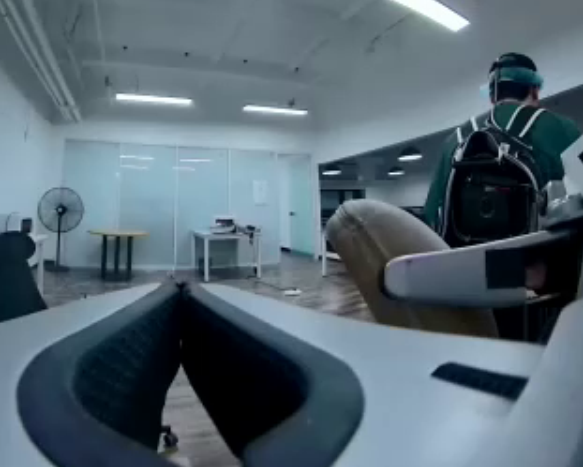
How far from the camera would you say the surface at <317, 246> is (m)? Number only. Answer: 6.774
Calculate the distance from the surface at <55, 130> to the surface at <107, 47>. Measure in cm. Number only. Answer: 206.0
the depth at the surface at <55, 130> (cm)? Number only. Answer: 390.9
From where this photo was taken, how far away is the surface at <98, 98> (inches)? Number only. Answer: 169.7
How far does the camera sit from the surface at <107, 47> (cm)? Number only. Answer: 332.7
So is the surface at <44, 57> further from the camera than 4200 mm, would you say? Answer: nope
